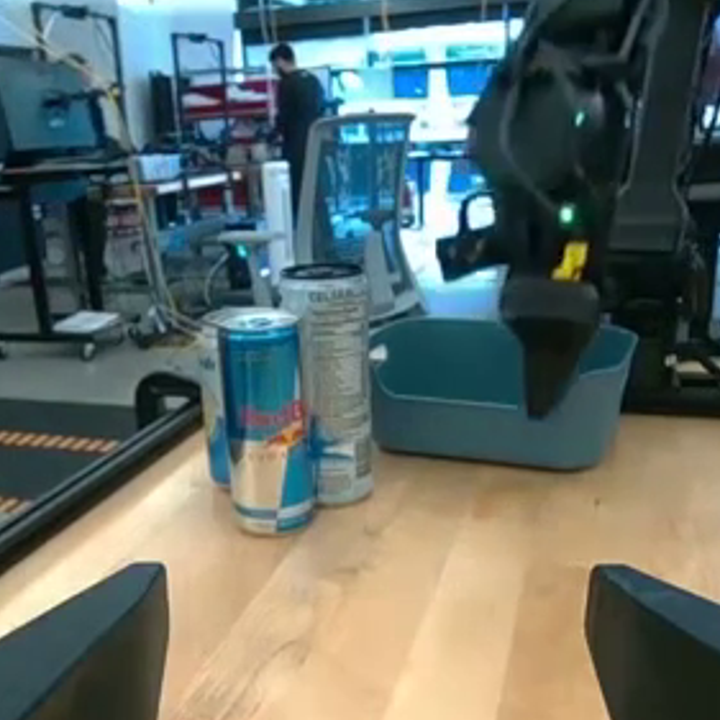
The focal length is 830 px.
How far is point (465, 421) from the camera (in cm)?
65.5
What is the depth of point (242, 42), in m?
4.407
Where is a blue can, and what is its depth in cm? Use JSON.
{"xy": [257, 334], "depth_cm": 52.5}
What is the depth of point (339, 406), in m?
0.580
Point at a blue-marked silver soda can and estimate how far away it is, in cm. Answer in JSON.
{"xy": [321, 290], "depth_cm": 55.2}
